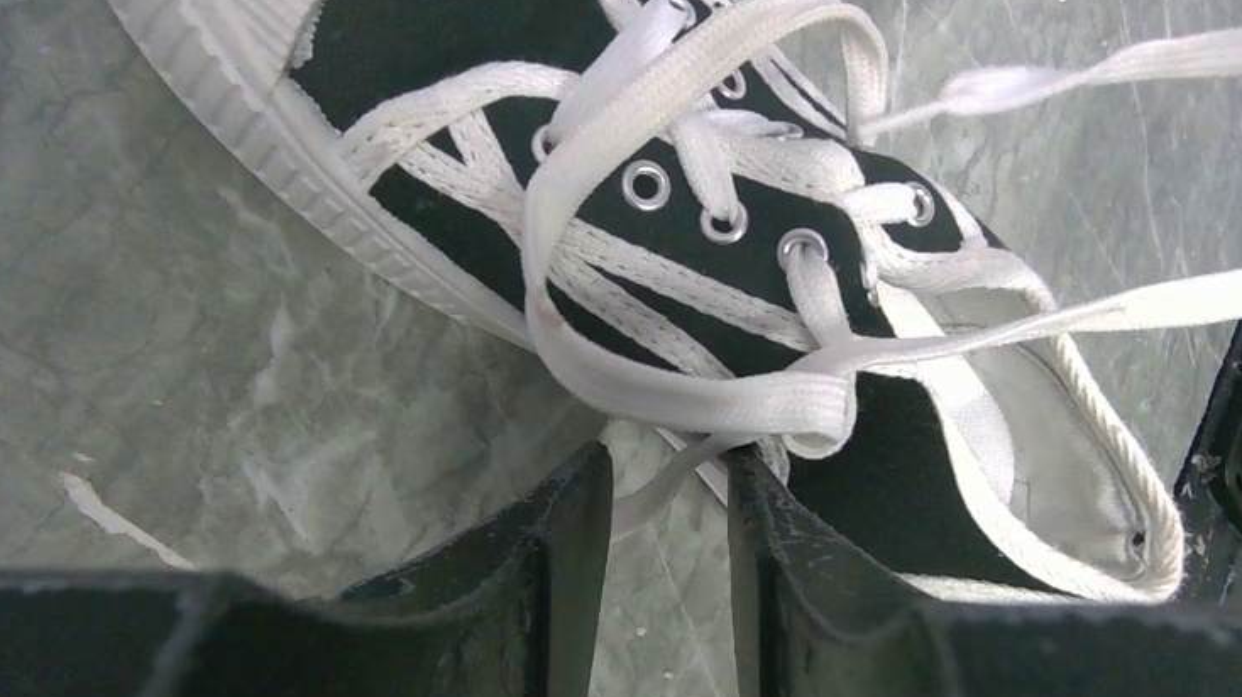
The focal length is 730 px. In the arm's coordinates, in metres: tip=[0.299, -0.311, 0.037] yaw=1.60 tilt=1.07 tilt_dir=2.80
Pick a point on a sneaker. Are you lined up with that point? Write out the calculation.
Sneaker: pixel (538, 127)
Going straight down, the gripper lands at: (668, 459)
Offset right in the image ≈ -0.036 m
Offset up in the image ≈ 0.055 m
Image right, in the arm's axes = (cos(yaw), sin(yaw)) = (cos(1.60), sin(1.60)) = (-0.029, 1.000)
Image up, in the arm's axes = (-sin(yaw), cos(yaw)) = (-1.000, -0.029)
Move = offset right · image right + offset up · image up = -0.036 · (-0.029, 1.000) + 0.055 · (-1.000, -0.029) = (-0.054, -0.038) m
New position = tip + move = (0.299, -0.311) + (-0.054, -0.038) = (0.245, -0.349) m
Length of the move = √((-0.054)² + (-0.038)²) = 0.066 m
Lined up (within 0.02 m)? 0.066 ≥ 0.02, so no
